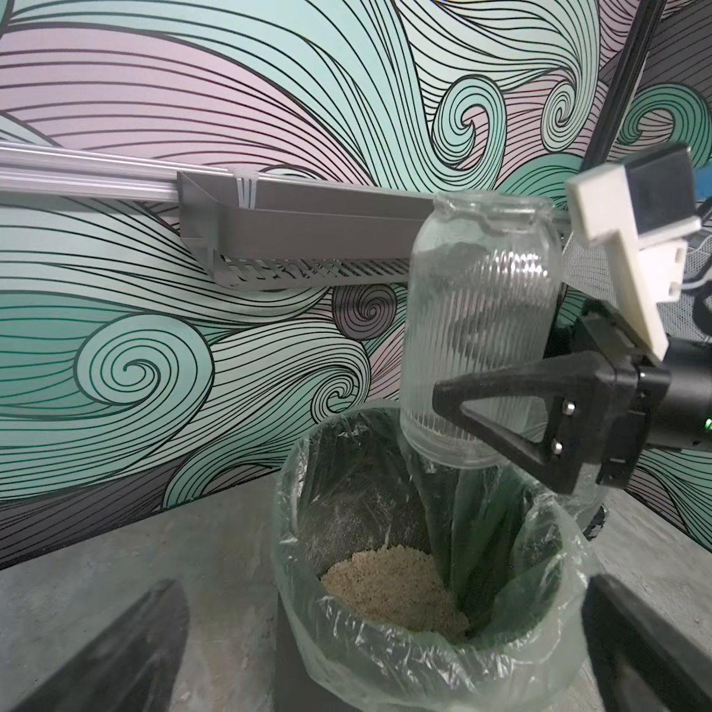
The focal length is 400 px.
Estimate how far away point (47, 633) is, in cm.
38.4
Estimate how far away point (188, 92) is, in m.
0.362
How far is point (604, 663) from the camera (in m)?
0.084
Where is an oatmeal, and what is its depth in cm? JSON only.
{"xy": [390, 586], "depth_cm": 41.5}
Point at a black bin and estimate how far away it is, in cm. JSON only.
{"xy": [437, 666], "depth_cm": 19.4}
